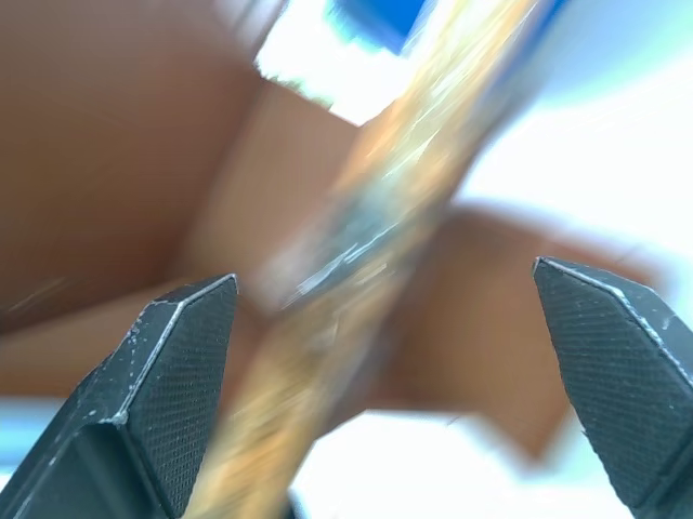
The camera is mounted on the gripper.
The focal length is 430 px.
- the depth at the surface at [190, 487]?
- Around 77 mm.
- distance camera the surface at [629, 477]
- Maybe 71 mm.
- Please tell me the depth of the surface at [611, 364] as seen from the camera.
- Depth: 77 mm.
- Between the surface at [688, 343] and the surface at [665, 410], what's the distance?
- Close to 11 mm.
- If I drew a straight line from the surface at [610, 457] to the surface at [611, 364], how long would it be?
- 17 mm or so.
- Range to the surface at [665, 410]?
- The depth is 64 mm.
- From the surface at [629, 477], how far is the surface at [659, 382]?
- Straight line: 19 mm.
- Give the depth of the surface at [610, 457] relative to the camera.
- Roughly 77 mm.
